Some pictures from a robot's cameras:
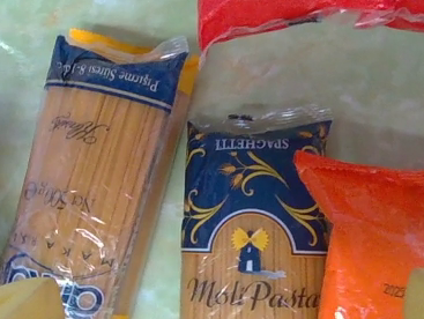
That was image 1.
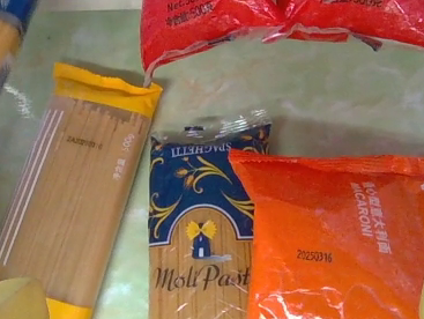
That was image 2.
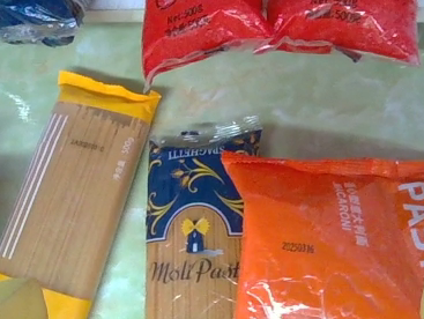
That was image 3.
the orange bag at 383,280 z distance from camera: 223 mm
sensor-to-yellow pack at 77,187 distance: 324 mm
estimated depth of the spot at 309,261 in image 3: 230 mm
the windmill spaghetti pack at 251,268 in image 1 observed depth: 228 mm
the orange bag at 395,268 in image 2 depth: 206 mm
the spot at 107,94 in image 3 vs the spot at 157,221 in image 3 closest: the spot at 157,221 in image 3
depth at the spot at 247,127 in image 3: 331 mm
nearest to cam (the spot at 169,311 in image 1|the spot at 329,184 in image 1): the spot at 329,184 in image 1
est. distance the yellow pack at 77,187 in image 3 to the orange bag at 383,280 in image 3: 209 mm
